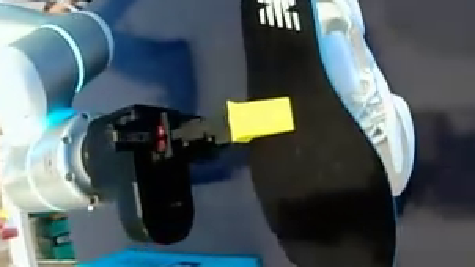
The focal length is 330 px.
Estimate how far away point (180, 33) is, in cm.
56.7
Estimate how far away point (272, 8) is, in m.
0.22
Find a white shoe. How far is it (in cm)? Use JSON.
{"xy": [382, 115], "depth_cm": 32.9}
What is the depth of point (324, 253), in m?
0.21
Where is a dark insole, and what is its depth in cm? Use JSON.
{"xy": [320, 179], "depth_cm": 20.6}
